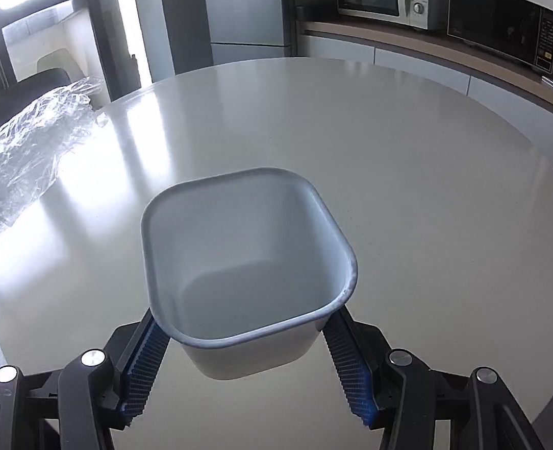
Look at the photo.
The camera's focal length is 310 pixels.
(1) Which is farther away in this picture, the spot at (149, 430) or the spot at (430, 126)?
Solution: the spot at (430, 126)
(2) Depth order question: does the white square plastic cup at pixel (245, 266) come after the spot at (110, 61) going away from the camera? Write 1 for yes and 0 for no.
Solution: 0
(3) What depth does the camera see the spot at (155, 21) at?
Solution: approx. 144.5 centimeters
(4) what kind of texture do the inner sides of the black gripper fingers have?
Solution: ridged, with fine parallel lines
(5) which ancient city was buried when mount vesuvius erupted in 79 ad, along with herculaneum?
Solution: pompeii
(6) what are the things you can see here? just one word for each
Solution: container, table, plastic, microwave, gripper
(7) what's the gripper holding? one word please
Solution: container
